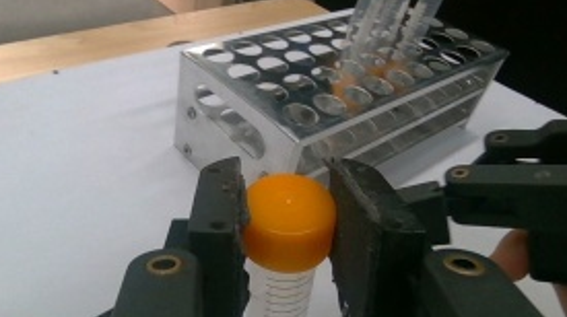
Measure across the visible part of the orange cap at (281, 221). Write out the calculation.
Real span ≈ 1.7 cm
Endpoints: (249, 218), (335, 228)
Span in pixels = sqrt((335 - 249)^2 + (228 - 218)^2) = 87 px
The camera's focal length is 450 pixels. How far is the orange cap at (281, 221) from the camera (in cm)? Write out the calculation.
Distance from the camera = focal length * real span / span in pixels = 450 * 1.7 / 87 = 8.8 cm
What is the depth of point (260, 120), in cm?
23.6
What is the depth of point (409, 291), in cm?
7.5
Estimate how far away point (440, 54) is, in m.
0.32
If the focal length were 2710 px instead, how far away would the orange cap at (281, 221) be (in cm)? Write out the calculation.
Distance from the camera = focal length * real span / span in pixels = 2710 * 1.7 / 87 = 53.0 cm
